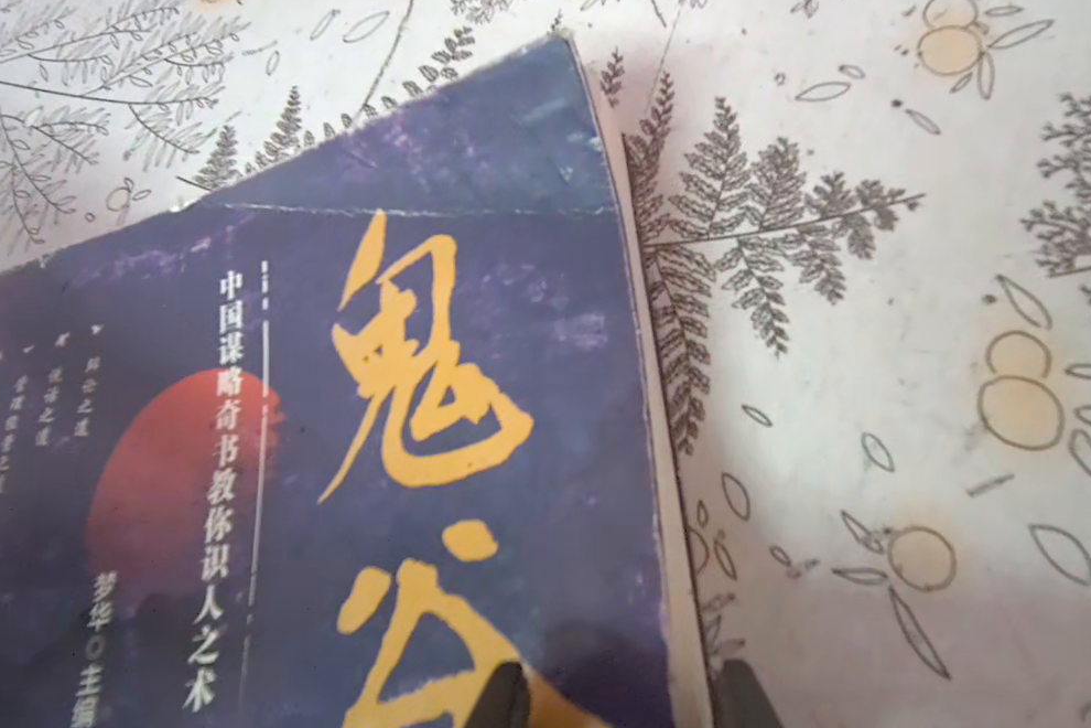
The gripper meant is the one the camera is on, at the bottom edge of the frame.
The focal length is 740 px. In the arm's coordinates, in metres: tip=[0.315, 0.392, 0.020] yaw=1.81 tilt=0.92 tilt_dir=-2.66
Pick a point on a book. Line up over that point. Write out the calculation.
Book: pixel (263, 501)
Going straight down, the gripper lands at: (616, 712)
Error right in the image ≈ -0.056 m
Error up in the image ≈ 0.026 m
Image right, in the arm's axes = (cos(yaw), sin(yaw)) = (cos(1.81), sin(1.81)) = (-0.237, 0.972)
Image up, in the arm's axes = (-sin(yaw), cos(yaw)) = (-0.972, -0.237)
Move = error right × image right + error up × image up = -0.056 × (-0.237, 0.972) + 0.026 × (-0.972, -0.237) = (-0.012, -0.061) m
Target = tip + move = (0.315, 0.392) + (-0.012, -0.061) = (0.303, 0.331) m
Length of the move = √((-0.012)² + (-0.061)²) = 0.062 m
Lined up before the move (within 0.02 m)? 0.062 ≥ 0.02, so no
